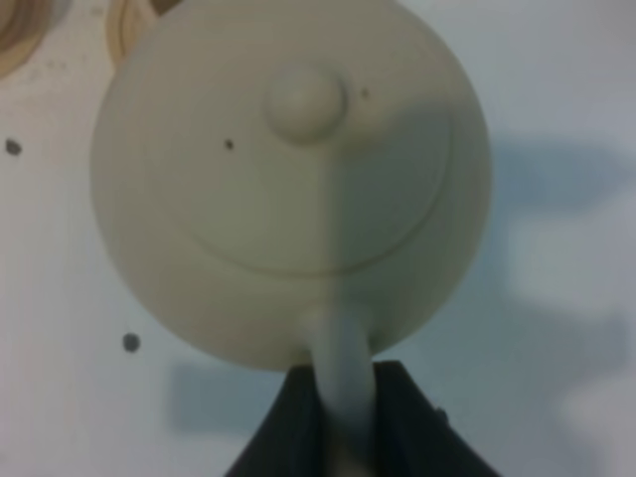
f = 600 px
1. Determine whether the spot at pixel (564, 79) is located at a distance greater than 200 millimeters from the camera. Reply YES or NO.
YES
2. Pick the nearer of the spot at pixel (381, 383) and the spot at pixel (494, 243). Reply in plain English.
It looks like the spot at pixel (381, 383) is nearer.
3. Could you estimate how far the spot at pixel (89, 374) is from the camera? Reply in plain English.
About 213 millimeters.
